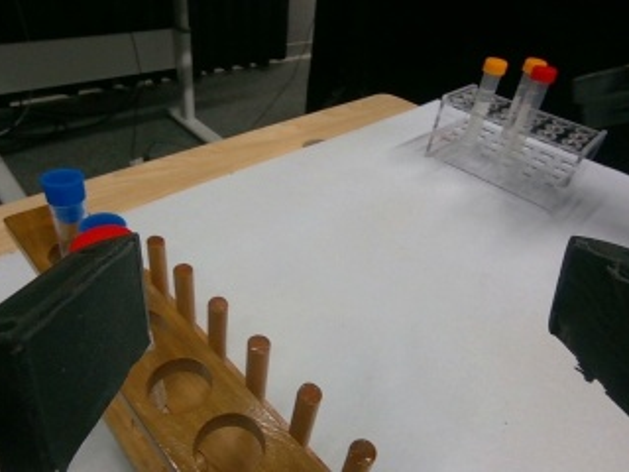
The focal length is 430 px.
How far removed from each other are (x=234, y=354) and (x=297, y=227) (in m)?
0.141

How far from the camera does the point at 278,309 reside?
29.7 cm

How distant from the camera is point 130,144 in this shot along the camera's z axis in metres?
1.691

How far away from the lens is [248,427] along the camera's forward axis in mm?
146

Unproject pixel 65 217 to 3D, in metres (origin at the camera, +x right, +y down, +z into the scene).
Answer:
(-0.108, -0.008, 0.182)

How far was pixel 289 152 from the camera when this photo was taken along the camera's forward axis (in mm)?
524

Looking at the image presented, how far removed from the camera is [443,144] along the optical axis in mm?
497

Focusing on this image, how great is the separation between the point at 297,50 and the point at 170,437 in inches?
116.01

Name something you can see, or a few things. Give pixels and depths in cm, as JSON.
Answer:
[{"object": "wooden rack", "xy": [221, 437], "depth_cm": 14.2}]

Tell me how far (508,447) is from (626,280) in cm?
20.9

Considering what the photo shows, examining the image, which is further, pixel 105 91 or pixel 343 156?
pixel 105 91

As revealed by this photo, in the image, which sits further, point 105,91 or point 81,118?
point 105,91

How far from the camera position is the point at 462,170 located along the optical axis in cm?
49.1

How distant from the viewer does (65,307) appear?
62 mm

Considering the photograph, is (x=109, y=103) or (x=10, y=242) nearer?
(x=10, y=242)

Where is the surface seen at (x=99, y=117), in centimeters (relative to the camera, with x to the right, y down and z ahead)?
(-93.9, -51.9, 184.3)

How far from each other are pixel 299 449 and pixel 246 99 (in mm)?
2233

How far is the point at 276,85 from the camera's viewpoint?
2.405 m
